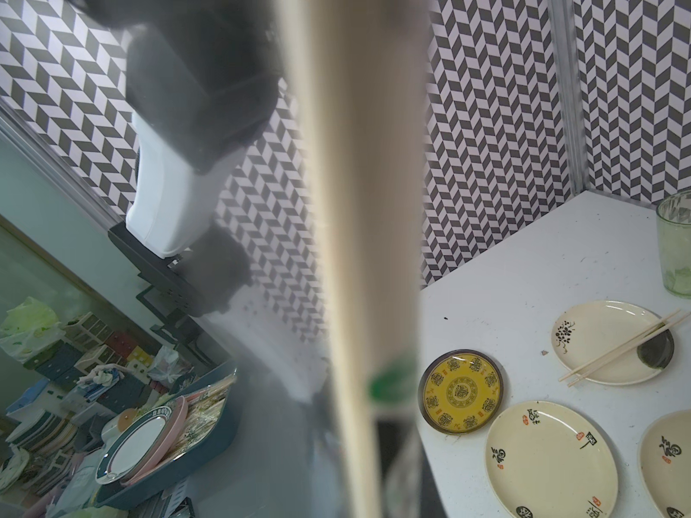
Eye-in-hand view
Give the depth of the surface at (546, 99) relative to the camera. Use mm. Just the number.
628

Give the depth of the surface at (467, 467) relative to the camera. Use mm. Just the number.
389

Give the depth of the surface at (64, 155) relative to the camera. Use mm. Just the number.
582

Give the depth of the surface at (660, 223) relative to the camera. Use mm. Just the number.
375

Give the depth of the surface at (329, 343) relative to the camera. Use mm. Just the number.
73

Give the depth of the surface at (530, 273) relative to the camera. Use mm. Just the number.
593

